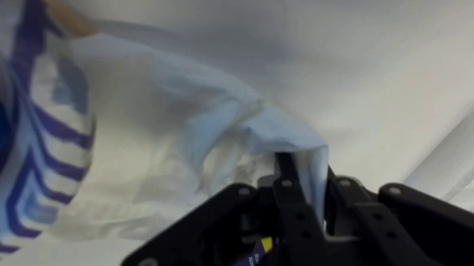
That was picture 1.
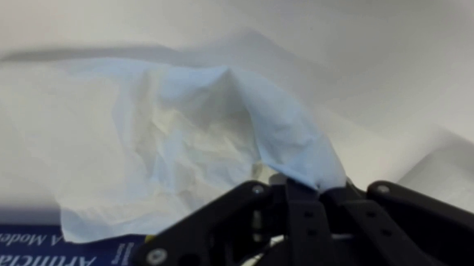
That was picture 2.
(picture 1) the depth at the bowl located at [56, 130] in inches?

About 3.0 inches from the camera.

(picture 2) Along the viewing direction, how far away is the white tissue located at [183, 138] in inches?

6.3 inches or so.

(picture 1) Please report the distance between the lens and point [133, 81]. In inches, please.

Estimated at 4.7 inches.

